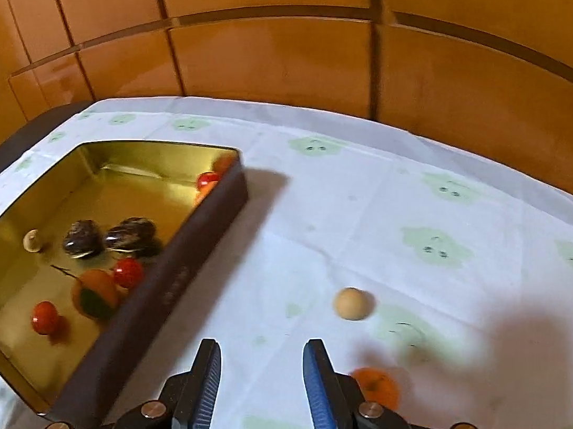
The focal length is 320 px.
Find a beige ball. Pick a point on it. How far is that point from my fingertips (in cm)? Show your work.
Where the fingertips would meet: pixel (264, 350), depth ≈ 12.9 cm
Beige ball: pixel (352, 303), depth ≈ 22.3 cm
Ahead = object depth − fingertip depth = 22.3 − 12.9 = 9.4 cm
Right of the fingertips ≈ 6.4 cm
Down from the fingertips ≈ -0.7 cm
Total distance = √(ahead² + right² + down²) = √(9.4² + 6.4² + (-0.7)²) = 11.4 cm
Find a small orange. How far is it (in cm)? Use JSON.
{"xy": [376, 387], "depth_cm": 16.8}
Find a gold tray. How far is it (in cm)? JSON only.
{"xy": [174, 284], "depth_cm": 24.2}
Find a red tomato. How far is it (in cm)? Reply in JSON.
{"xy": [45, 317], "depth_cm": 23.6}
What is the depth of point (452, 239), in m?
0.268
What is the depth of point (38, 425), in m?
0.195
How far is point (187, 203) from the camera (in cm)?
33.3
